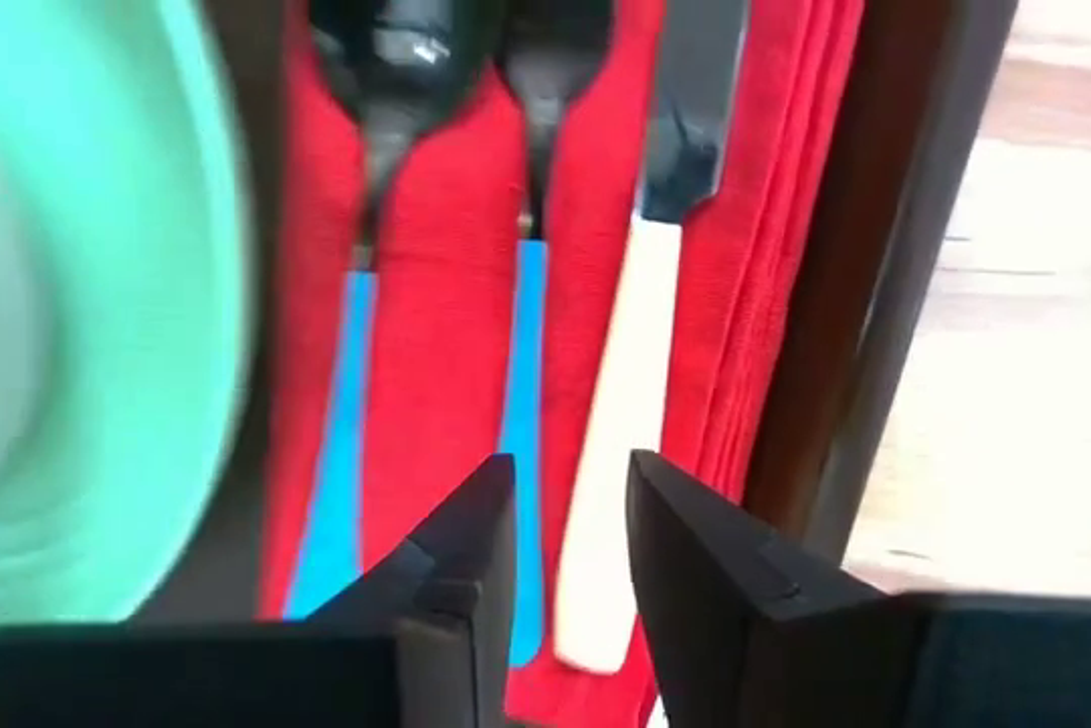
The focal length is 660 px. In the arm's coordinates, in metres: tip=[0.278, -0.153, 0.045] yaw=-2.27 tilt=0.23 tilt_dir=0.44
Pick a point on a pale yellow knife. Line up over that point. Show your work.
Pale yellow knife: at (625, 405)
Spot straight below the gripper: (587, 401)
Gap right in the image ≈ 0.009 m
Gap up in the image ≈ 0.001 m
Image right, in the arm's axes = (cos(yaw), sin(yaw)) = (cos(-2.27), sin(-2.27)) = (-0.644, -0.765)
Image up, in the arm's axes = (-sin(yaw), cos(yaw)) = (0.765, -0.644)
Move = gap right · image right + gap up · image up = 0.009 · (-0.644, -0.765) + 0.001 · (0.765, -0.644) = (-0.005, -0.008) m
Goal = tip + move = (0.278, -0.153) + (-0.005, -0.008) = (0.273, -0.161) m
Length of the move = √((-0.005)² + (-0.008)²) = 0.009 m
Lined up before moving (within 0.02 m)? 0.009 < 0.02, so yes
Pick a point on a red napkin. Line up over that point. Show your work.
Red napkin: at (443, 304)
Spot straight below the gripper: (587, 401)
Gap right in the image ≈ -0.034 m
Gap up in the image ≈ 0.021 m
Image right, in the arm's axes = (cos(yaw), sin(yaw)) = (cos(-2.27), sin(-2.27)) = (-0.644, -0.765)
Image up, in the arm's axes = (-sin(yaw), cos(yaw)) = (0.765, -0.644)
Move = gap right · image right + gap up · image up = -0.034 · (-0.644, -0.765) + 0.021 · (0.765, -0.644) = (0.038, 0.012) m
Goal = tip + move = (0.278, -0.153) + (0.038, 0.012) = (0.316, -0.141) m
Length of the move = √(0.038² + 0.012²) = 0.040 m
Lined up before moving (within 0.02 m)? 0.040 ≥ 0.02, so no
